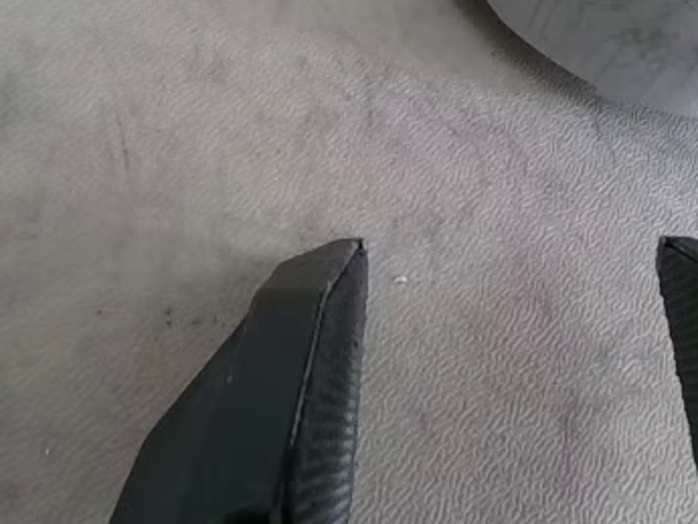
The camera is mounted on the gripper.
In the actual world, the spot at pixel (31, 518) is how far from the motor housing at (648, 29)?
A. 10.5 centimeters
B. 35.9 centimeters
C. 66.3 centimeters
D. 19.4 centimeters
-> A
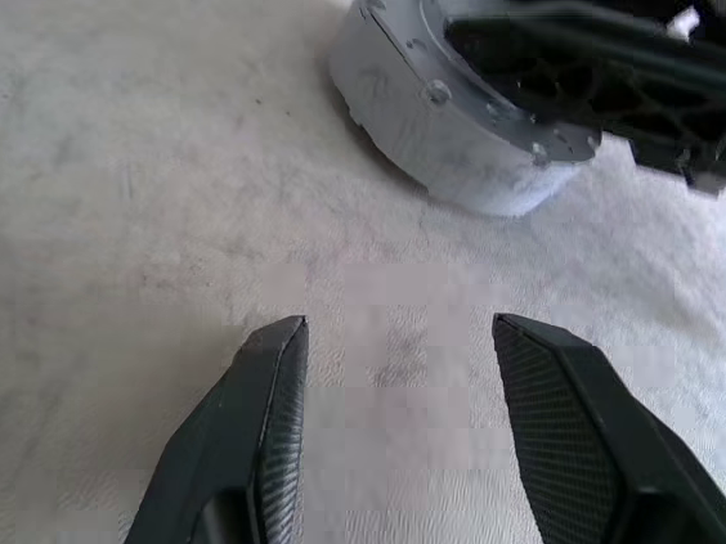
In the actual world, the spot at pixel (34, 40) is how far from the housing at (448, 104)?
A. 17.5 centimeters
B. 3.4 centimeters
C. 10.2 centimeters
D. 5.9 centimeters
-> C
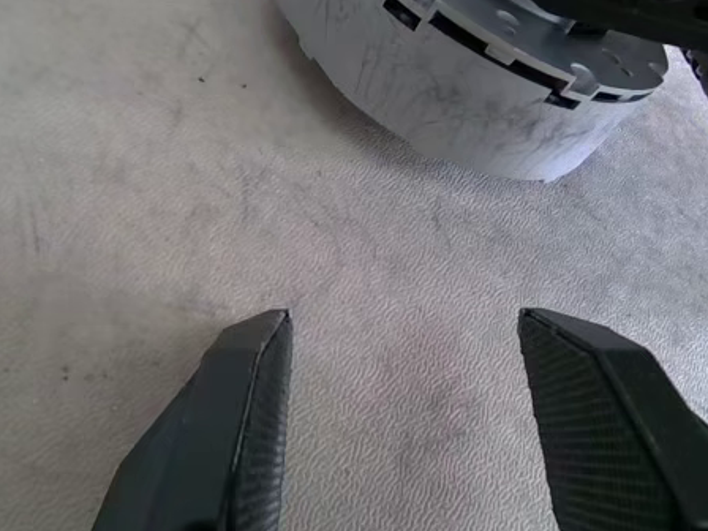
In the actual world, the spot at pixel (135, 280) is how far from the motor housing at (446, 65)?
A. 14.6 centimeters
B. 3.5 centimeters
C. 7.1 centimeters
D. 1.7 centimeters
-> C
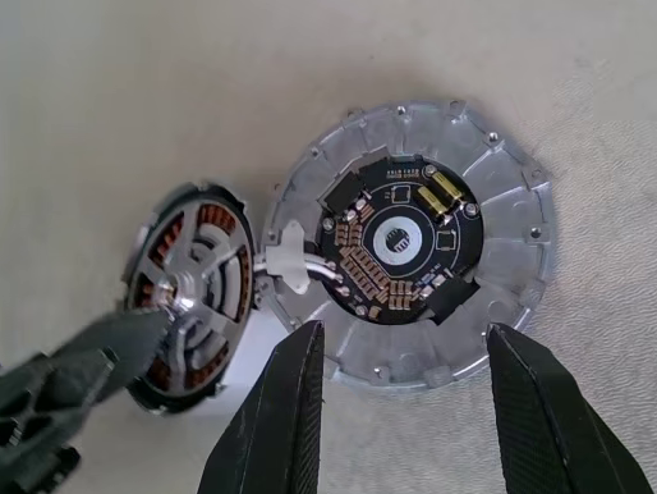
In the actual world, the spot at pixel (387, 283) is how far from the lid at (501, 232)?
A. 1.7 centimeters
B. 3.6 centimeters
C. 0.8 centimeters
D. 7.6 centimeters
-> B
